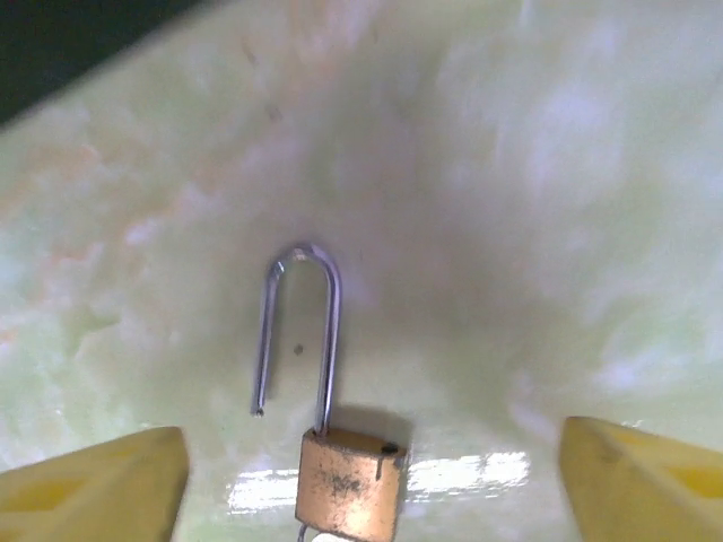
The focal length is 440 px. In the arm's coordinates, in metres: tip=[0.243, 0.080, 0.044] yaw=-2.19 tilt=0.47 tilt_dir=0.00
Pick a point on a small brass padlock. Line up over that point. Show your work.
Small brass padlock: at (350, 471)
Spot straight below the gripper: (407, 389)
Offset right in the image ≈ -0.013 m
Offset up in the image ≈ -0.019 m
Image right, in the arm's axes = (cos(yaw), sin(yaw)) = (cos(-2.19), sin(-2.19)) = (-0.580, -0.814)
Image up, in the arm's axes = (-sin(yaw), cos(yaw)) = (0.814, -0.580)
Move = offset right × image right + offset up × image up = -0.013 × (-0.580, -0.814) + (-0.019) × (0.814, -0.580) = (-0.008, 0.022) m
New position = tip + move = (0.243, 0.080) + (-0.008, 0.022) = (0.235, 0.102) m
Distance to move = √((-0.008)² + 0.022²) = 0.023 m
Lined up before the move (within 0.02 m)? 0.023 ≥ 0.02, so no
